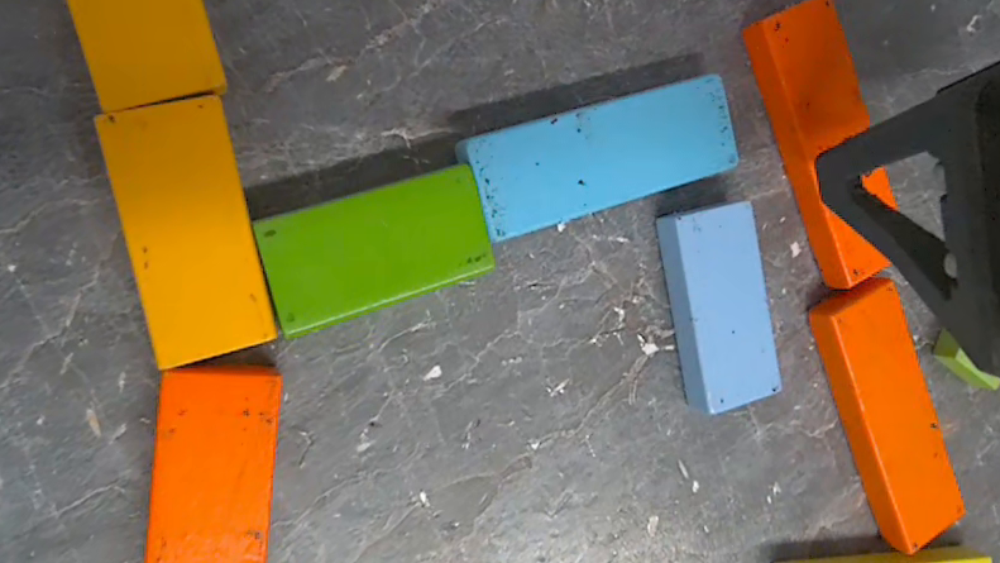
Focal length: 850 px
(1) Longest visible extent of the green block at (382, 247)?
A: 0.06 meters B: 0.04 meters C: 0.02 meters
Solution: A
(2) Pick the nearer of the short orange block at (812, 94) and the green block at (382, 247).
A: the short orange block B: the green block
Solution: B
